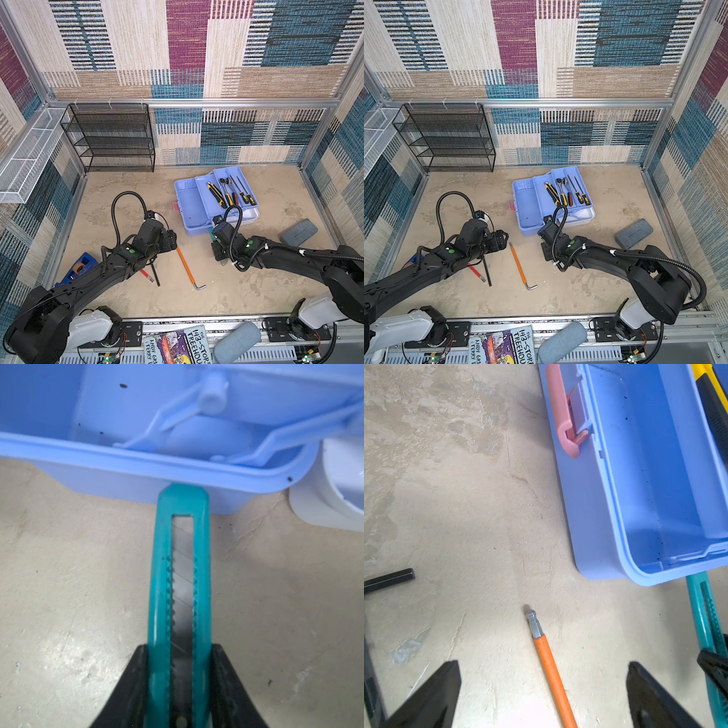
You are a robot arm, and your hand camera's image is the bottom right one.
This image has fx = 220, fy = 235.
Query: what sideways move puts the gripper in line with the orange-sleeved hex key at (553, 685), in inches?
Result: right by 0.5
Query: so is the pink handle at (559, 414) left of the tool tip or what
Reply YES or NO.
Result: NO
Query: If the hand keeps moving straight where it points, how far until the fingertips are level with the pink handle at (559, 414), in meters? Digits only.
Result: 0.123
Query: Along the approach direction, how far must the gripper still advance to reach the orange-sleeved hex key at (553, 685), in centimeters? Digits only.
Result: 5.3
